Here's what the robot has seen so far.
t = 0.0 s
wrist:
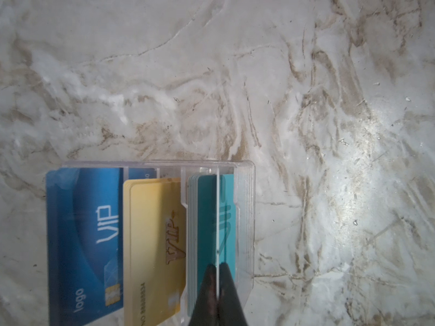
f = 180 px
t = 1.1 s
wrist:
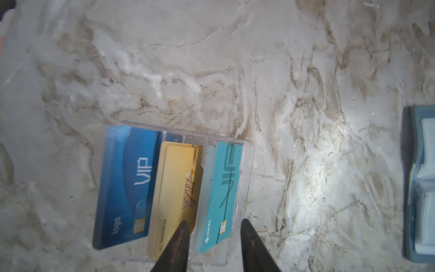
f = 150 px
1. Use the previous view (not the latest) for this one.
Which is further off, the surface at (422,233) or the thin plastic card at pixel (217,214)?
The surface at (422,233).
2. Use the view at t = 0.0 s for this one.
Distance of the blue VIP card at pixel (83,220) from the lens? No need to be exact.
Approx. 103 mm.
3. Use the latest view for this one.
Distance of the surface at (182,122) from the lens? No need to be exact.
Approx. 178 mm.
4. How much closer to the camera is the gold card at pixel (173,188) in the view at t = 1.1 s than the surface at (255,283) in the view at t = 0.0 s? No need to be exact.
35 mm.
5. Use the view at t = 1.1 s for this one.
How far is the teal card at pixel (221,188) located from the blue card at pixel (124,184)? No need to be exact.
Approx. 77 mm.
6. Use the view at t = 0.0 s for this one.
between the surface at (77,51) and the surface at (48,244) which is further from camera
The surface at (77,51).
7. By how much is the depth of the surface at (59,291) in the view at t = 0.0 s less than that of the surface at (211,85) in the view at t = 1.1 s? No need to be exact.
80 mm.
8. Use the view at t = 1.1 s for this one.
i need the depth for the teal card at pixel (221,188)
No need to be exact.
Approx. 137 mm.
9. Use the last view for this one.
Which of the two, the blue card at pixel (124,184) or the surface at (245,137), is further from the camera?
The surface at (245,137).
